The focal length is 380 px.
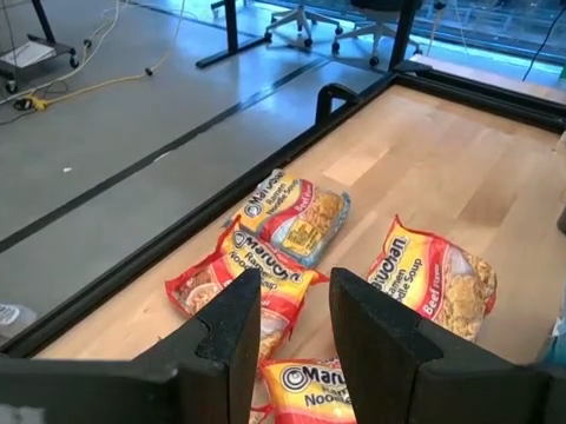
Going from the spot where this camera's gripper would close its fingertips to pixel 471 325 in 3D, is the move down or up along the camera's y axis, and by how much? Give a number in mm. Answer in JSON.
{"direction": "down", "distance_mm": 82}

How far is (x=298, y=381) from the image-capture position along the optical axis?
30.3 cm

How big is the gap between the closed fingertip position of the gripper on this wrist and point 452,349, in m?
0.05

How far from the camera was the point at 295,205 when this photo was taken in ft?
1.49

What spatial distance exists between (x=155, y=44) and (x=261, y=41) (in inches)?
35.68

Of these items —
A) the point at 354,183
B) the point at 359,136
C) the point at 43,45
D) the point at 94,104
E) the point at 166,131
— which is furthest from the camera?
the point at 43,45

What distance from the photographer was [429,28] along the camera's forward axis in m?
3.01

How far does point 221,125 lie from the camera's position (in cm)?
227.2

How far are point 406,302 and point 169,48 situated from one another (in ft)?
10.77

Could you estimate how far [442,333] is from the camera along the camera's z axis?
0.07 meters

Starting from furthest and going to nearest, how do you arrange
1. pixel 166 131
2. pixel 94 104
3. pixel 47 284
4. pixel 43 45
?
pixel 43 45, pixel 94 104, pixel 166 131, pixel 47 284

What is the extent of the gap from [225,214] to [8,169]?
2012 mm

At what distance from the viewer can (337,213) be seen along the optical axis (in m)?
0.47

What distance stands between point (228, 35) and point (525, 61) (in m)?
2.26

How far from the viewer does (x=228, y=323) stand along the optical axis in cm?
7.0

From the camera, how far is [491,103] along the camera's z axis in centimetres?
70.6

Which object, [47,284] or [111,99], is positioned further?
[111,99]

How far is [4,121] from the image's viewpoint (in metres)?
2.27

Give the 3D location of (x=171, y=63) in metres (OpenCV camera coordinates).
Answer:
(-0.871, -1.161, 2.921)

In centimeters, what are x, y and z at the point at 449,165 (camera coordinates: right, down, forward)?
(25.0, -7.0, 59.2)

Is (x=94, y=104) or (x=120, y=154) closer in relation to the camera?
(x=120, y=154)

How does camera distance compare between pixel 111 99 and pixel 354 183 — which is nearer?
pixel 354 183

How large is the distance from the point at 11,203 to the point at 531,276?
2060 mm

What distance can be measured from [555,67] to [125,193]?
3.08m

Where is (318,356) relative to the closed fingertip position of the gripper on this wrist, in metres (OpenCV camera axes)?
(0.031, 0.119, 0.258)

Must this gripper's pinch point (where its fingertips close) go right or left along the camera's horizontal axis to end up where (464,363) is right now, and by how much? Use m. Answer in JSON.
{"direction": "right", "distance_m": 0.024}

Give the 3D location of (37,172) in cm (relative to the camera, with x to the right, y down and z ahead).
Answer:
(-129.2, -20.8, 191.4)
